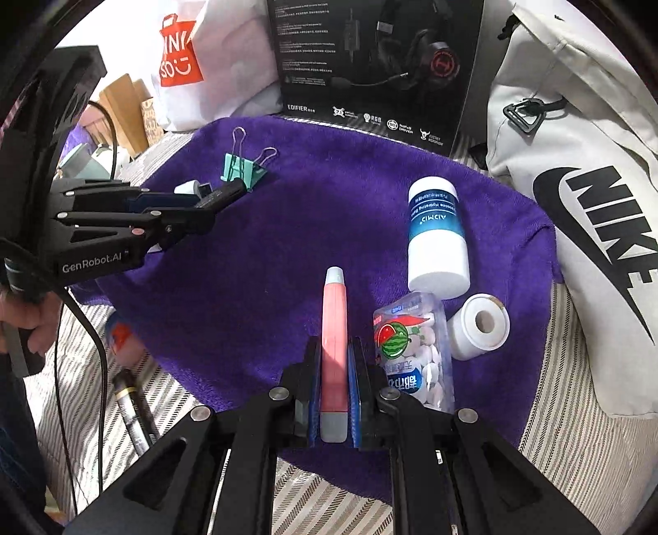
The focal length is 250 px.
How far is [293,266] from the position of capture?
0.16 m

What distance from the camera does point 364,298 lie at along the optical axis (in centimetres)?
14.9

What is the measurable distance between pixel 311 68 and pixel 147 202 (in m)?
0.21

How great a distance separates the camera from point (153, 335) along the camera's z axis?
0.11 metres

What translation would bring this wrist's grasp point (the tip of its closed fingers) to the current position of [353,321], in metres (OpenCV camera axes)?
(0.010, -0.013, 0.014)

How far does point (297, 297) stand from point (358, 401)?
0.283ft

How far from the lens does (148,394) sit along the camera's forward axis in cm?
12.7

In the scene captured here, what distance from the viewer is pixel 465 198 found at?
16.4cm

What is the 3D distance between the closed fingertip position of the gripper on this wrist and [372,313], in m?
0.03

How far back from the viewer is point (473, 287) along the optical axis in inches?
5.72

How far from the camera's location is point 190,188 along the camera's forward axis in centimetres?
18.0

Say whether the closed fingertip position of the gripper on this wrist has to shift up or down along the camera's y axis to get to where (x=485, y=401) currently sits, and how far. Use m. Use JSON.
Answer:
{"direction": "down", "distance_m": 0.030}

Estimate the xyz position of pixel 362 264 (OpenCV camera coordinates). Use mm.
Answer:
(18, -9, 159)

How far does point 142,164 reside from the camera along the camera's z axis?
0.27 m

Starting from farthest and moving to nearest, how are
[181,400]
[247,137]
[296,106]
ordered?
1. [296,106]
2. [247,137]
3. [181,400]

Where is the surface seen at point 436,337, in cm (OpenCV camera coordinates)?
(4.3, 2.4, 9.9)

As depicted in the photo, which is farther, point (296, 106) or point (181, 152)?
point (296, 106)

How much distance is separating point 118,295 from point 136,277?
0.04m

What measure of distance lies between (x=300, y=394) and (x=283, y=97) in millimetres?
316

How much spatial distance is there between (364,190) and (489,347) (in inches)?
5.63

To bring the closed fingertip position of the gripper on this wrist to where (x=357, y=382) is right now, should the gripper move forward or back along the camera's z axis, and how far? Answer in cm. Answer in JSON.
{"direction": "back", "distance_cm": 4.5}

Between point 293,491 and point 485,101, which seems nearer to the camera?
point 293,491

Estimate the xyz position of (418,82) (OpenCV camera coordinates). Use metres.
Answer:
(0.076, -0.177, 0.167)

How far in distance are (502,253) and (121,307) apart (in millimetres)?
255

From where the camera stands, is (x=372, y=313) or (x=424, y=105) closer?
(x=372, y=313)

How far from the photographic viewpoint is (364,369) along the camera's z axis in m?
0.09

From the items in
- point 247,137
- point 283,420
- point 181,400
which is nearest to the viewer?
point 283,420
